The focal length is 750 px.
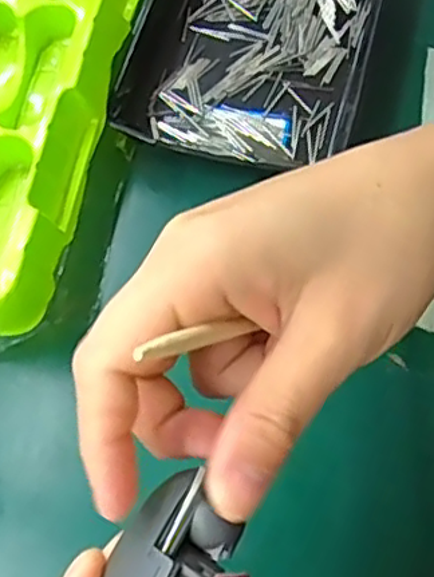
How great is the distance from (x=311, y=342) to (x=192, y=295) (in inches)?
1.27

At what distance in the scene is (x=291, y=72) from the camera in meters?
0.394

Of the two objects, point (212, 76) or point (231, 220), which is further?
point (212, 76)

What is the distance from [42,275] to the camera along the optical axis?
1.060ft

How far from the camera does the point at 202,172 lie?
1.210 ft

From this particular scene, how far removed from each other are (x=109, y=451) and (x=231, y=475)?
0.031 meters

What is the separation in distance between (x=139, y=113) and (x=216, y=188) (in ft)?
0.210

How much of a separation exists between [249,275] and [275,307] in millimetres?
15

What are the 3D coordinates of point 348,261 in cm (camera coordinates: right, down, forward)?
(3.3, -0.7, 18.5)

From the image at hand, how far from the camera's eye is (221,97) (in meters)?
0.392

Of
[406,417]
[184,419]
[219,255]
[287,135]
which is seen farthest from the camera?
[287,135]

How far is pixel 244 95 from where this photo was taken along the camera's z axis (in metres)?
0.391

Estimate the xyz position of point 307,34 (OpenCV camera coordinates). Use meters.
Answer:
(0.050, -0.142, 0.404)

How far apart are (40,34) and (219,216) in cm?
22.2

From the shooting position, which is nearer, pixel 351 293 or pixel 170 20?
pixel 351 293

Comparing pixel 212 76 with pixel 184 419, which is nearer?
pixel 184 419

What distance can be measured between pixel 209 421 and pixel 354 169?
0.082m

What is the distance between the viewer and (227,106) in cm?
38.9

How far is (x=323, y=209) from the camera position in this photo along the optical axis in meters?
0.186

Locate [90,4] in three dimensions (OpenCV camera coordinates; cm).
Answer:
(-6.0, -13.5, 34.7)

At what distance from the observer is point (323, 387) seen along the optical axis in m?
0.190

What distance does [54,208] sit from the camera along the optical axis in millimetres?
330

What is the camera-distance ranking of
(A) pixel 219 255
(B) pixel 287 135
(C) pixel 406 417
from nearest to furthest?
1. (A) pixel 219 255
2. (C) pixel 406 417
3. (B) pixel 287 135
